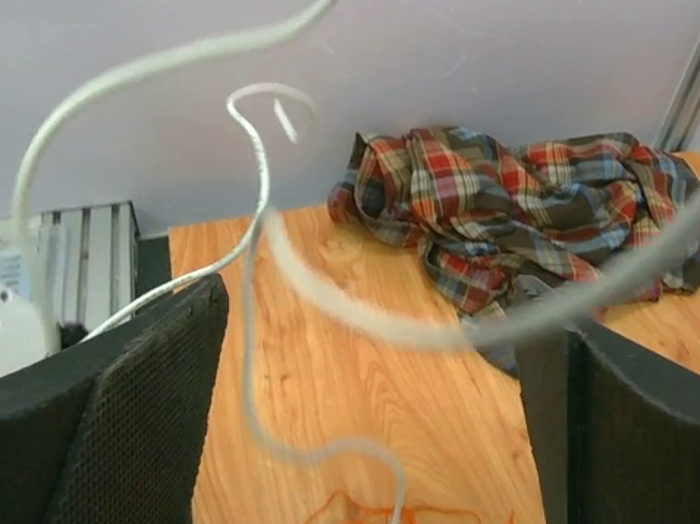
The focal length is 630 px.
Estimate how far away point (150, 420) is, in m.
0.10
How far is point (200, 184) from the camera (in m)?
0.72
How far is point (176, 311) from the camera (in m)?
0.12
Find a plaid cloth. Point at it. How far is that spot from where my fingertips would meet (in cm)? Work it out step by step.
Where the fingertips would meet: at (370, 291), depth ≈ 14.9 cm
Plaid cloth: at (533, 210), depth ≈ 64.6 cm
Forward = object depth - fingertip depth = 64.6 - 14.9 = 49.7 cm
Right of the fingertips ≈ 14.6 cm
Down from the fingertips ≈ -1.7 cm
Distance = √(forward² + right² + down²) = √(49.7² + 14.6² + (-1.7)²) = 51.8 cm
